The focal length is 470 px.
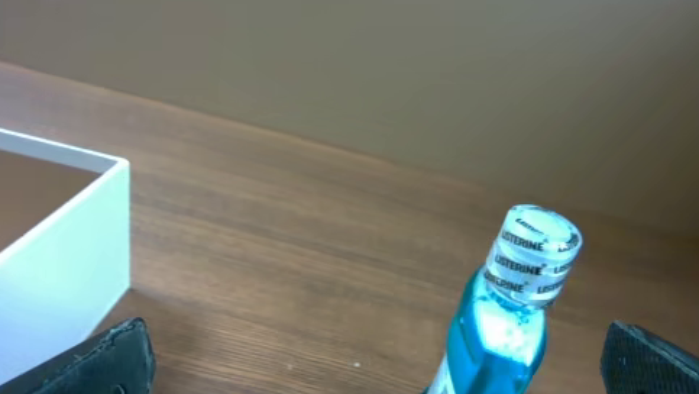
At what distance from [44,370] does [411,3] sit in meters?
0.524

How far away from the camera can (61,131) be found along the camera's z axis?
1.709 ft

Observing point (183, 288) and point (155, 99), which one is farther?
point (155, 99)

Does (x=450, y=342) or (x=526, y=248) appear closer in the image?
(x=526, y=248)

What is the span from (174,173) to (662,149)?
57.8cm

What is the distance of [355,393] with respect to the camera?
0.310 m

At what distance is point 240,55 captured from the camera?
0.585 metres

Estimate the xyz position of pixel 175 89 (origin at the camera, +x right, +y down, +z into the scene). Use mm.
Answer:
(-223, -140, 621)

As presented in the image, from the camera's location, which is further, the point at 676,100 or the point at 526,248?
the point at 676,100

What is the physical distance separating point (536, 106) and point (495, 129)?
0.057 meters

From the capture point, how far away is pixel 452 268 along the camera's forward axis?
1.463 feet

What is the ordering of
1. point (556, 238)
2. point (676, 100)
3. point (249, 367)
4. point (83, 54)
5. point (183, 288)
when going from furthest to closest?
point (83, 54)
point (676, 100)
point (183, 288)
point (249, 367)
point (556, 238)

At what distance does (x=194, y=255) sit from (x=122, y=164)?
0.392 feet

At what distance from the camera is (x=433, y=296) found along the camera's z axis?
407mm

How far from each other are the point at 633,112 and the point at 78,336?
0.595 metres

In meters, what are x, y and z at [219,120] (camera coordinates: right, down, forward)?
(-0.168, -0.100, 0.624)

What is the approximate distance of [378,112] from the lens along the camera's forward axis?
0.593 m

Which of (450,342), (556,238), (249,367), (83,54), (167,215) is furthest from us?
(83,54)

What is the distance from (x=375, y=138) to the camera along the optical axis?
611 millimetres

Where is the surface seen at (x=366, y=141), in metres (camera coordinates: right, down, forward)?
(0.024, -0.074, 0.615)

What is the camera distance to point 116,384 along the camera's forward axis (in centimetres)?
8.7

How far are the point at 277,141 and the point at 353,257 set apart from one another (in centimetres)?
23.7

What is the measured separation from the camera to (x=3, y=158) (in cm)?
30.6
